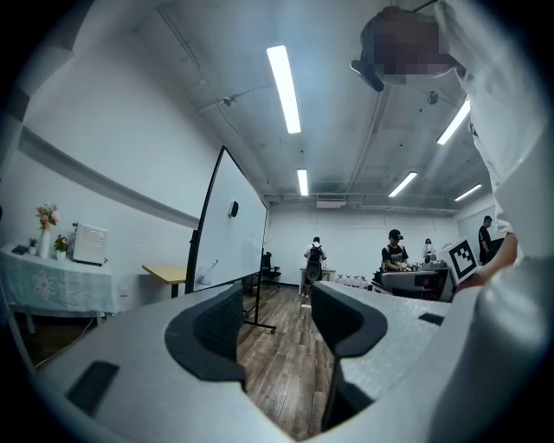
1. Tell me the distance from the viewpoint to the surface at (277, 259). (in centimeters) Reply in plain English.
From the viewpoint of this photo, the surface at (277, 259) is 467.3 cm away.
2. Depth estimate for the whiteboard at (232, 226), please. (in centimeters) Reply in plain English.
The z-distance from the camera to the whiteboard at (232, 226) is 97.2 cm.
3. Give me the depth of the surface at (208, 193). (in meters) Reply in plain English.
Seen from the camera, the surface at (208, 193) lies at a depth of 0.682 m.
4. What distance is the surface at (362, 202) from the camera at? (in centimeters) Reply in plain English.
Measured from the camera, the surface at (362, 202) is 406.7 cm away.
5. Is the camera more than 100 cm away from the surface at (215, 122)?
Yes
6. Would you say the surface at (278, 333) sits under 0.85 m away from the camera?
No
